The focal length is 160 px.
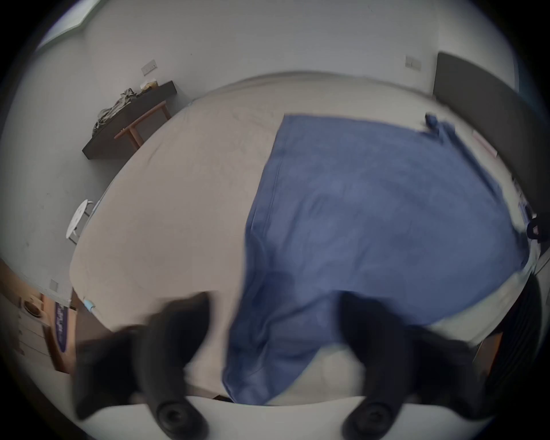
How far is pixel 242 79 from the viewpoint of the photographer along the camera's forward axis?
701 millimetres

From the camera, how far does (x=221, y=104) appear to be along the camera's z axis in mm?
400

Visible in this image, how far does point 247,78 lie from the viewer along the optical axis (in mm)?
754

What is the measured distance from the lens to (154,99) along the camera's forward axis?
569 mm
